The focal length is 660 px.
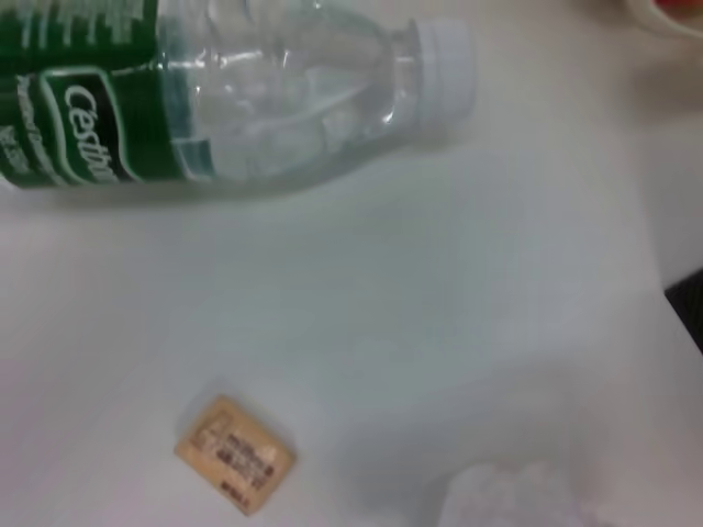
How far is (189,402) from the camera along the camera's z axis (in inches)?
8.78

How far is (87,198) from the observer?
0.796 ft

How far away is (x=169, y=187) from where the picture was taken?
0.802ft

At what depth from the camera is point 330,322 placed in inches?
9.13

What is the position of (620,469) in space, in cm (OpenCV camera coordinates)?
(8.6, 6.7, 22.1)

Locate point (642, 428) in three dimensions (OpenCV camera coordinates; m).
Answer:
(0.095, 0.055, 0.224)

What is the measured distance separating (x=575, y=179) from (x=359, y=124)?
0.087m

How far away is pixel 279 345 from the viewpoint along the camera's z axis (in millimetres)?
229

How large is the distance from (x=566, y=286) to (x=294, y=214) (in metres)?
0.101

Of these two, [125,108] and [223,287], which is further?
[223,287]

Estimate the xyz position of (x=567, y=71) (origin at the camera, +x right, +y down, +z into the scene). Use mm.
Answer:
(81, -76, 262)

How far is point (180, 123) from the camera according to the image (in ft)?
0.646

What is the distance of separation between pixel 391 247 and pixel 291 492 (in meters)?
0.090

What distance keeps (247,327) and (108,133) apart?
0.078 metres

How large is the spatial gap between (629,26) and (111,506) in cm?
26.0

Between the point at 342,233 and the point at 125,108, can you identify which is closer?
the point at 125,108

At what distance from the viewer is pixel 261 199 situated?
0.244m

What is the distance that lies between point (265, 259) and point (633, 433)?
13.8 centimetres

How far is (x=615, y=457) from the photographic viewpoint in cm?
22.2

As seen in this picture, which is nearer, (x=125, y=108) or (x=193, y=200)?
(x=125, y=108)

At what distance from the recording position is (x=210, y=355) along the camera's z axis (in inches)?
8.96
